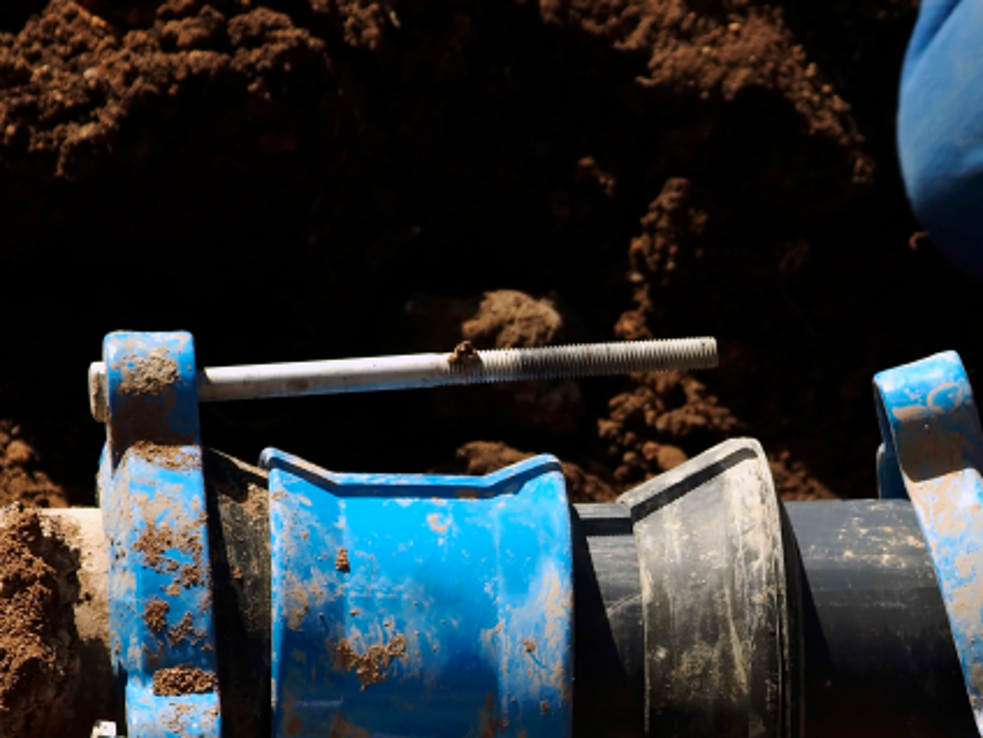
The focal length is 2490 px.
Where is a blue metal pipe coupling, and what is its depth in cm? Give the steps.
Position in the image: (413, 655)
Edges: (114, 634), (796, 690)
Apparent size = √((796 − 114)² + (690 − 634)²) = 684 px
Actual size ≈ 23.5 cm
Depth = focal length × actual size / apparent size = 2490 × 23.5 / 684 = 85.5 cm
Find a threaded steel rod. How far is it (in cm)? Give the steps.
Position in the image: (430, 372)
Edges: (86, 391), (712, 353)
Apparent size = √((712 − 86)² + (391 − 353)²) = 627 px
Actual size ≈ 22.7 cm
Depth = focal length × actual size / apparent size = 2490 × 22.7 / 627 = 90.1 cm
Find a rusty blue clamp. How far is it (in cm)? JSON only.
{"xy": [165, 655], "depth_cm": 82.6}
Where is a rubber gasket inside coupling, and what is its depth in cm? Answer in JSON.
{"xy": [722, 662], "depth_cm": 86.4}
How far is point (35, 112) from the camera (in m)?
1.130
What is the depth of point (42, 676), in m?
0.841
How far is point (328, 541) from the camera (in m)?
0.853
